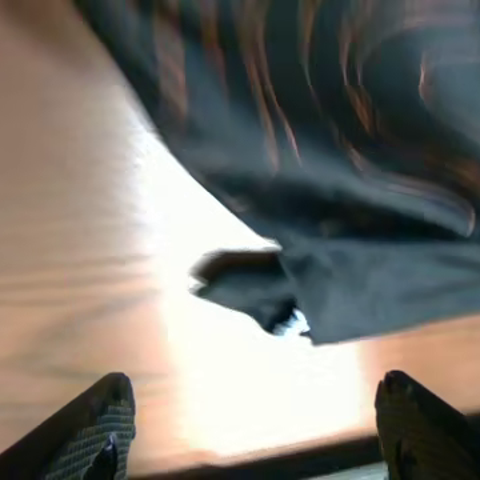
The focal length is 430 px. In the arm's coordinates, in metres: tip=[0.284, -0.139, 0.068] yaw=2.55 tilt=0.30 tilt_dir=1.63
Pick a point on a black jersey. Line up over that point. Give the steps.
Black jersey: pixel (400, 160)
Where the gripper would land: (214, 198)
Error right in the image ≈ 0.069 m
Error up in the image ≈ 0.009 m
Image right, in the arm's axes = (cos(yaw), sin(yaw)) = (cos(2.55), sin(2.55)) = (-0.830, 0.558)
Image up, in the arm's axes = (-sin(yaw), cos(yaw)) = (-0.558, -0.830)
Move = error right × image right + error up × image up = 0.069 × (-0.830, 0.558) + 0.009 × (-0.558, -0.830) = (-0.062, 0.031) m
New position = tip + move = (0.284, -0.139) + (-0.062, 0.031) = (0.222, -0.108) m
Distance to move = √((-0.062)² + 0.031²) = 0.069 m
Lined up already (within 0.02 m)? 0.069 ≥ 0.02, so no
